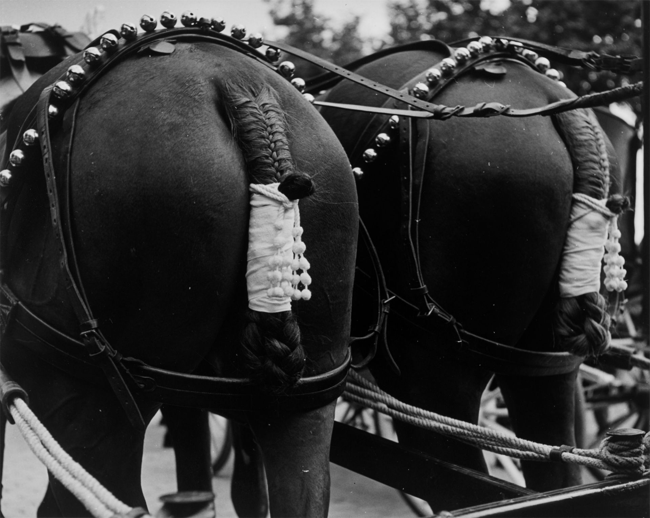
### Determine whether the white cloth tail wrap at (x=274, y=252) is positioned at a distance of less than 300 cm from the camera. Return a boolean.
true

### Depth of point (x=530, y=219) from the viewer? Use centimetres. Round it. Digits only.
248

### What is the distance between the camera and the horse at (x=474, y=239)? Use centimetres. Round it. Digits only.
249

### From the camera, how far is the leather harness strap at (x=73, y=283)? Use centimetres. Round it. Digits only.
199

